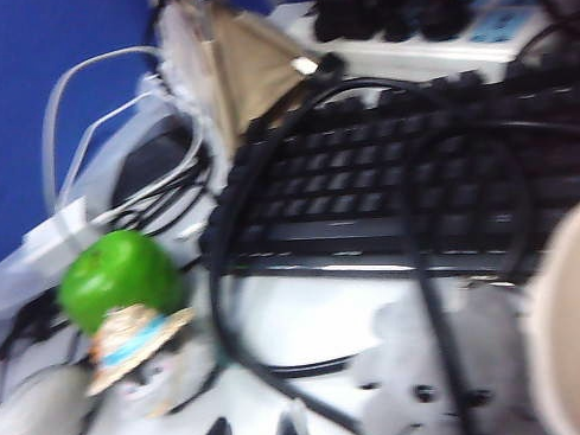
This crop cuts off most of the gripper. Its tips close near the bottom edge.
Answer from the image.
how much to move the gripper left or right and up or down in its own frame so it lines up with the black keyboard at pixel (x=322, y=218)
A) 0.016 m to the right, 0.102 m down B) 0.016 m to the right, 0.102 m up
A) 0.016 m to the right, 0.102 m down
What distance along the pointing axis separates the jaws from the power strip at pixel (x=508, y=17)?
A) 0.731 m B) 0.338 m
B) 0.338 m
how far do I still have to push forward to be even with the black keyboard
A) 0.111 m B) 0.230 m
B) 0.230 m
